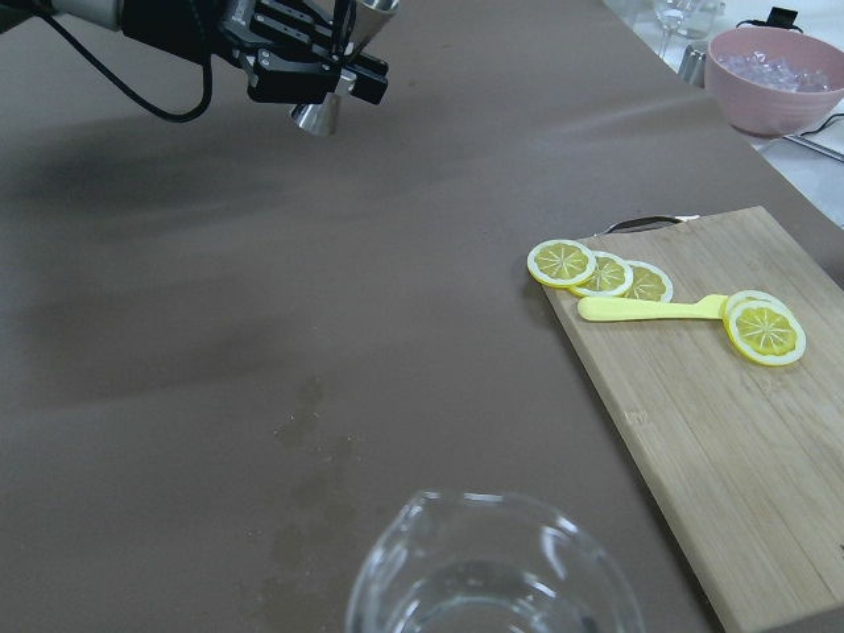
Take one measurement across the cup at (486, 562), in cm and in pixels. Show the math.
Physical span ~ 15.6 cm
Opposite edges: (364, 562), (613, 562)
Span in pixels = 613 - 364 = 249 px
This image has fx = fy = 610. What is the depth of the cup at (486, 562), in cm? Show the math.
Distance from the camera = focal length * physical span / span in pixels = 610 * 15.6 / 249 = 38.2 cm
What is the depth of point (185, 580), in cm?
37.4
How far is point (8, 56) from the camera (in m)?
0.823
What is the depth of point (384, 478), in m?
0.420
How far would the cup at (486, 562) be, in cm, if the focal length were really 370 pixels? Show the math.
Distance from the camera = focal length * physical span / span in pixels = 370 * 15.6 / 249 = 23.2 cm
